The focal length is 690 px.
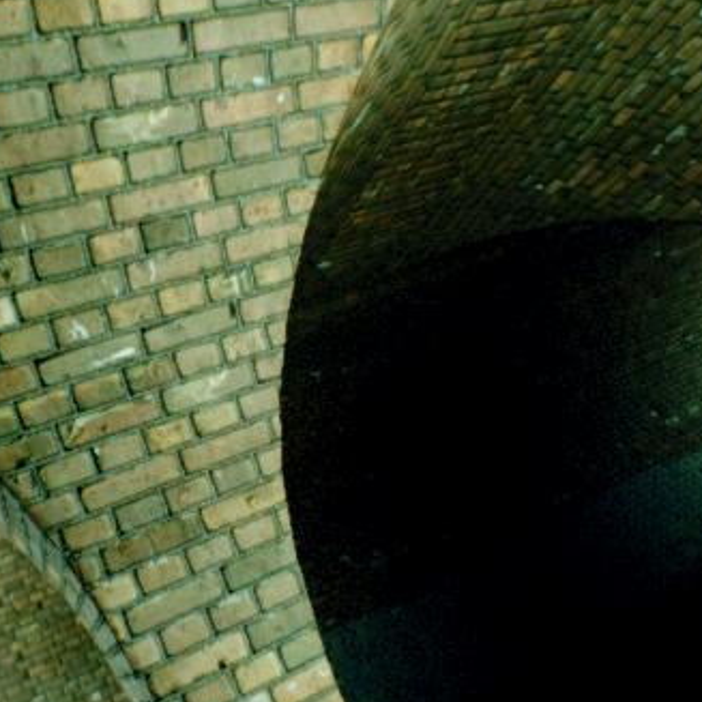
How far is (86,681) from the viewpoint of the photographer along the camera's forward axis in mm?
5803

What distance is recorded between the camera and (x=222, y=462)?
202 centimetres

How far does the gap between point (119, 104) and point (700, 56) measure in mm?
3628

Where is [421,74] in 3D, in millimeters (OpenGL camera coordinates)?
(282, 1274, -3541)

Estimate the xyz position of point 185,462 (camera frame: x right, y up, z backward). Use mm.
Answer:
(-496, -332, -1958)

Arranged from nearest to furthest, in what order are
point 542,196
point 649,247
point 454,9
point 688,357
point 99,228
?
point 99,228 < point 454,9 < point 542,196 < point 649,247 < point 688,357

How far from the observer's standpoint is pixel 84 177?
1768 millimetres

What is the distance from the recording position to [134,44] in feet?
5.80

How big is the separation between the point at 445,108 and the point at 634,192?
5.96 feet

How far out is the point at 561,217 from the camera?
17.8 feet

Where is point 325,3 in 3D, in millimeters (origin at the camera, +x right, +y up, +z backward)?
(-99, 954, -2069)

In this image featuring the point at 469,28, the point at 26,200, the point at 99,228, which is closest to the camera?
the point at 26,200

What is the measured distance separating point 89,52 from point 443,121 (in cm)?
269

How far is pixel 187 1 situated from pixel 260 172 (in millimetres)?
474

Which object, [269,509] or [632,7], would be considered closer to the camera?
[269,509]

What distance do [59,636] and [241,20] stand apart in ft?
18.9

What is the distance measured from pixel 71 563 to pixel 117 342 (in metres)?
0.63

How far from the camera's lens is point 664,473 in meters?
9.83

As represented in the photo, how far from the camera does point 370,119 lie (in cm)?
348

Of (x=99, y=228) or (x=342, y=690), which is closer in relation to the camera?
(x=99, y=228)

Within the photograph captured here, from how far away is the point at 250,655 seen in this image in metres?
1.89

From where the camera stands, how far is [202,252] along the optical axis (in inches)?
78.8

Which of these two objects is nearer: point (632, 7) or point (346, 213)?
point (632, 7)
